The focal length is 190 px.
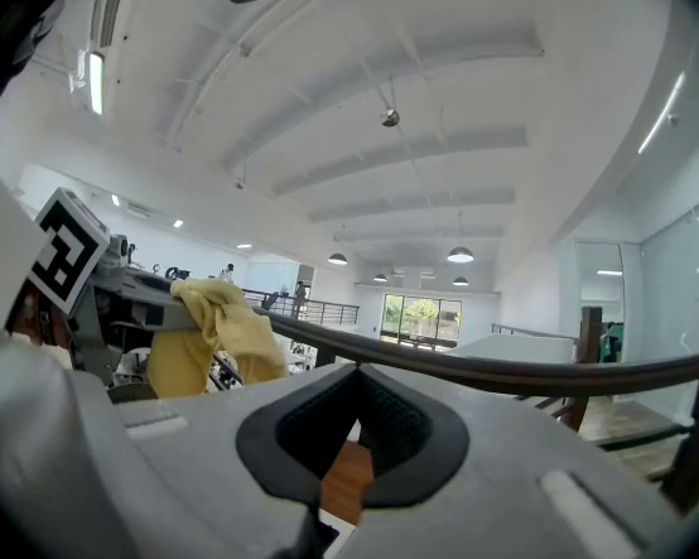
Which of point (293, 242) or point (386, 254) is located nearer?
point (293, 242)

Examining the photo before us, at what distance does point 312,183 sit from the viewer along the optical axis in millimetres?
3760

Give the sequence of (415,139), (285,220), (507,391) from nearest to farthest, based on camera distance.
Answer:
1. (507,391)
2. (415,139)
3. (285,220)

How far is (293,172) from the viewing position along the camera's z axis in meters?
3.699

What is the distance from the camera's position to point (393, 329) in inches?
233.38

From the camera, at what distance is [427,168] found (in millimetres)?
2911

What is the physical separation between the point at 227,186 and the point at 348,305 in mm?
4656

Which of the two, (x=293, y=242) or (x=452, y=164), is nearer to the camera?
(x=452, y=164)

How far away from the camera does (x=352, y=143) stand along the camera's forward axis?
2.733m

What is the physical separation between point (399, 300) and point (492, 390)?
224.44 inches

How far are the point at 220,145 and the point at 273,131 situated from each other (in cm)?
126.6

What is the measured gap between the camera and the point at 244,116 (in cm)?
218.5

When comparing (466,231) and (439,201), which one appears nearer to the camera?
(439,201)

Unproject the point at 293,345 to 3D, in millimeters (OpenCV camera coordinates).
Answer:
(-2052, 2393, 6690)

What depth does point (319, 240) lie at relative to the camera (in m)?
5.494

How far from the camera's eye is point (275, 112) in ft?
7.089

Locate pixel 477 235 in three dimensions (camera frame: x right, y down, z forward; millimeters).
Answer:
(3236, -1101, 4161)

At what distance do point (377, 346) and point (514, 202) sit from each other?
4.307m

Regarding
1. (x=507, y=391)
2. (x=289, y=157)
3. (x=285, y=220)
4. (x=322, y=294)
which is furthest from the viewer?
(x=322, y=294)

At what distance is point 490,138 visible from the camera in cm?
197.4

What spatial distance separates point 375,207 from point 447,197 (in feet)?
5.510

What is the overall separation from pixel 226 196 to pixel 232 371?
4363 millimetres

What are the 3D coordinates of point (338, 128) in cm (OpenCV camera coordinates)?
(-19.1, -230.0, 242.6)
